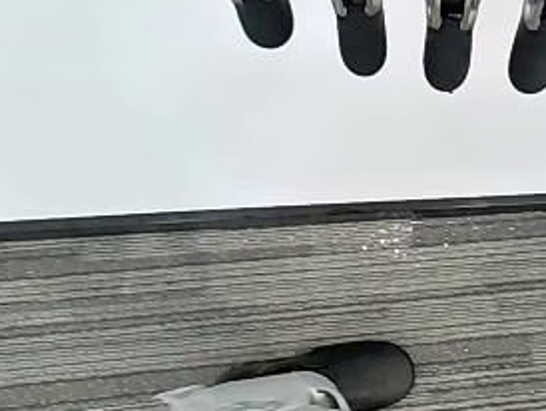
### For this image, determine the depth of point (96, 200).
around 53.4 cm

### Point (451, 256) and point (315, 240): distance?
around 13.8 cm

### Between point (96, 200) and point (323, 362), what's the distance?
around 24.3 cm

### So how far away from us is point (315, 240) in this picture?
around 62.6 cm

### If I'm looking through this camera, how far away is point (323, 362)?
around 58.6 cm

